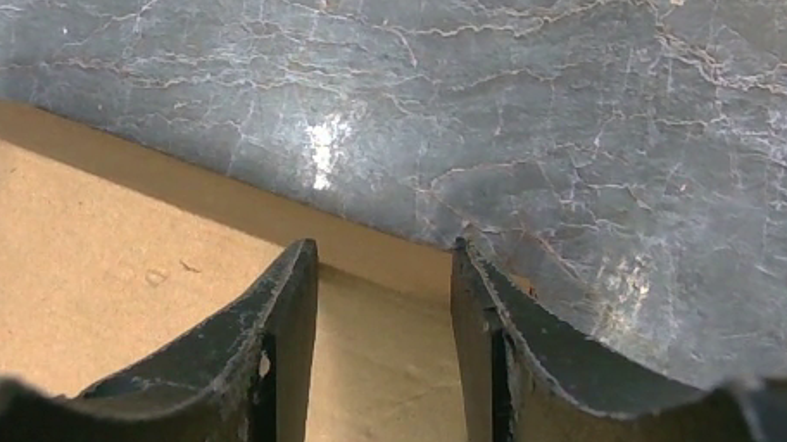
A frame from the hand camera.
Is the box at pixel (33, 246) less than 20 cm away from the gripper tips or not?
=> Yes
